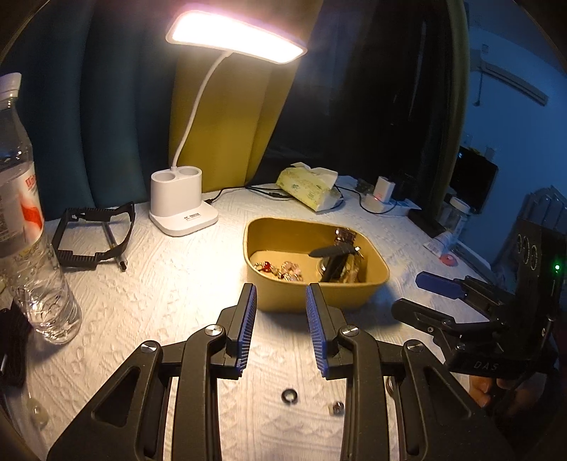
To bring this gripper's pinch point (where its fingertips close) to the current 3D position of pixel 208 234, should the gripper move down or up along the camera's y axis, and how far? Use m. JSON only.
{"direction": "up", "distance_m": 0.031}

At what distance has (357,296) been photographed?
0.214 meters

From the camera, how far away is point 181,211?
0.326 m

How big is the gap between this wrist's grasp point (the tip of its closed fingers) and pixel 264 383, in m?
0.096

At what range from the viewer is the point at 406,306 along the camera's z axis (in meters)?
0.141

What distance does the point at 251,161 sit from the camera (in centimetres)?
46.6

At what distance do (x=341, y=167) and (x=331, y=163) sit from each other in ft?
0.210

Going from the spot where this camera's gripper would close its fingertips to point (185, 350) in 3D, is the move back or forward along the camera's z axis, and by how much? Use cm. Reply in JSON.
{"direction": "back", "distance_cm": 6.6}

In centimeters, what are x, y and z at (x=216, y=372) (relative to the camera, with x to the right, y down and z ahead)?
(-2.3, 5.0, 6.4)

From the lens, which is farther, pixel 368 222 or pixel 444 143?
pixel 444 143

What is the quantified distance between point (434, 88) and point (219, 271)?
1.210 m

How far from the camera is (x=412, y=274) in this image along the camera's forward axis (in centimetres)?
32.1

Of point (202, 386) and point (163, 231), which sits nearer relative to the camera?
point (202, 386)

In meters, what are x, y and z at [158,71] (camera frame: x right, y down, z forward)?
(-0.201, -0.263, 0.244)

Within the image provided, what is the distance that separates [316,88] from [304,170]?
34.6 centimetres

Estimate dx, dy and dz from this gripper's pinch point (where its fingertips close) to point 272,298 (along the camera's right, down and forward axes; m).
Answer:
(-0.008, 0.030, 0.074)

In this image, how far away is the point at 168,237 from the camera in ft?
0.937

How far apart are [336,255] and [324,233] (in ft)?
0.279

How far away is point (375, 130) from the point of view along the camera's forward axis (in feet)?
2.889

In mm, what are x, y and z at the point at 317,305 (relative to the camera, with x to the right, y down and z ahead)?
(17, 35, 97)

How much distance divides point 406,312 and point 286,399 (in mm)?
119

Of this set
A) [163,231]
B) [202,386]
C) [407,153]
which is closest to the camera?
[202,386]

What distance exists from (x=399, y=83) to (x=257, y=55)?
41.58 inches

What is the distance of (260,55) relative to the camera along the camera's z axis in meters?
0.184

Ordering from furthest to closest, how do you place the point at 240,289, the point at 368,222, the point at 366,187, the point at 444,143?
the point at 444,143 → the point at 366,187 → the point at 368,222 → the point at 240,289

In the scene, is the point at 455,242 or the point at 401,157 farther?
the point at 401,157

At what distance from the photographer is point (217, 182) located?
1.432 ft
